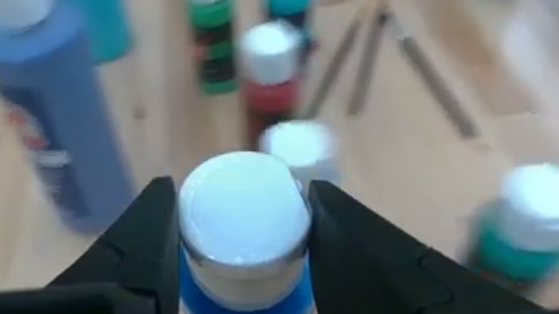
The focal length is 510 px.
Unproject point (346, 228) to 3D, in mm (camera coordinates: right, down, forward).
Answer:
(10, 11, 83)

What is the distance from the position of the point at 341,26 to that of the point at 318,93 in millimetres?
85

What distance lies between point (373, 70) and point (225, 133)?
0.12m

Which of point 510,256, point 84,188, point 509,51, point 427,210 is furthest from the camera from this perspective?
point 509,51

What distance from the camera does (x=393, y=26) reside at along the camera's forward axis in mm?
426

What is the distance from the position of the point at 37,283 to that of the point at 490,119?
30.3 cm

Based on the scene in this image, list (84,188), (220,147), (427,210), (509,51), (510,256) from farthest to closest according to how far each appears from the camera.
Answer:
1. (509,51)
2. (220,147)
3. (427,210)
4. (84,188)
5. (510,256)

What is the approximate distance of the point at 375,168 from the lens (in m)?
0.33

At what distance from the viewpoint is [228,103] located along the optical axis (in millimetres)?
368

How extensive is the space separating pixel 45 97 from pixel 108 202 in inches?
3.42

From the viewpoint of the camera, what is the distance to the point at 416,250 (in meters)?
0.08

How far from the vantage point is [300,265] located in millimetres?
101

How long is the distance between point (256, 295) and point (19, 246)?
0.24 meters

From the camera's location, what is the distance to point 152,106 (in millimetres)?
366

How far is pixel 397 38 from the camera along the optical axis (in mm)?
415

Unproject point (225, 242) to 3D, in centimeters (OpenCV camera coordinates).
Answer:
(-1.0, 1.5, 9.3)

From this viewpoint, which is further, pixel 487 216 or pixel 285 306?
pixel 487 216

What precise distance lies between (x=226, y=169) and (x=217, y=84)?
0.887ft

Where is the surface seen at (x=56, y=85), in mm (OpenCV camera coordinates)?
(-98, -31, 212)

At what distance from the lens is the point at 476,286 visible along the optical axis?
67 mm

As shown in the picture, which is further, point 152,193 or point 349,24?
point 349,24

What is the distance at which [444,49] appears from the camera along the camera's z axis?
40.7 centimetres
